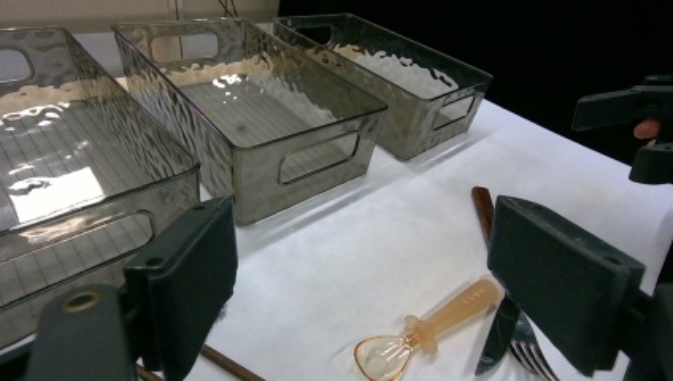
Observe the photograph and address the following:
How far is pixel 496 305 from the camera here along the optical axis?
25.6 centimetres

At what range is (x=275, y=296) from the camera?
9.21 inches

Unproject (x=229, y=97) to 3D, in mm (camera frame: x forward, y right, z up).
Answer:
(429, -134, 116)

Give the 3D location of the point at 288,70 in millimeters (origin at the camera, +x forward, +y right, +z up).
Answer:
(405, -57, 142)

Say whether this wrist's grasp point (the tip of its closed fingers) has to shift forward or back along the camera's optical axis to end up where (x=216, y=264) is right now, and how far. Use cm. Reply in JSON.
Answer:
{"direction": "back", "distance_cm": 3.5}

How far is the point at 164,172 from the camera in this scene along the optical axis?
0.259 m

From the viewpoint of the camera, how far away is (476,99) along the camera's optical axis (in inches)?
16.50

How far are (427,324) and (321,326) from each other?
7.0 cm

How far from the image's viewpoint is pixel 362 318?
0.761 feet

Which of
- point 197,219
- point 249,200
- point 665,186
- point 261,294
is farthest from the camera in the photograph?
point 665,186

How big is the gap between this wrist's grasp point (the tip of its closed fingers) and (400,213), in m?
0.212

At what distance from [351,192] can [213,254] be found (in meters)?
0.257

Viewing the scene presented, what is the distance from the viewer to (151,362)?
0.064m

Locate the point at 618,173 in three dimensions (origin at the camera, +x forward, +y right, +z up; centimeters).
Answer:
(44.2, 36.5, 2.2)

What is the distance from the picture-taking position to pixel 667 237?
0.354m

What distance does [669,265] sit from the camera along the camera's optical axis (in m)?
0.323

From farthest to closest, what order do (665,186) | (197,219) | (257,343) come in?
1. (665,186)
2. (257,343)
3. (197,219)

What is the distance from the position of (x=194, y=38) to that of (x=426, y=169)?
0.318 m

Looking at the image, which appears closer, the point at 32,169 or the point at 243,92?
the point at 32,169

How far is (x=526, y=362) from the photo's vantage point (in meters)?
0.224

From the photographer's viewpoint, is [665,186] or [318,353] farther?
[665,186]

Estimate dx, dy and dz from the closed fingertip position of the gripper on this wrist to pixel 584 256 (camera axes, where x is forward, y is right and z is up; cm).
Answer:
(-5.0, 3.7, -0.5)

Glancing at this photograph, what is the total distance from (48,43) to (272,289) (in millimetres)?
318

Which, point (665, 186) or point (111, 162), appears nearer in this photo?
point (111, 162)

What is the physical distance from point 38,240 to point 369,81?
313 mm

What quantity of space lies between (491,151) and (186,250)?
17.18 inches

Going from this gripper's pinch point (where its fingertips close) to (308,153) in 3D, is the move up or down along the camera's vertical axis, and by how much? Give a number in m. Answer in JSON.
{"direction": "up", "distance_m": 0.047}
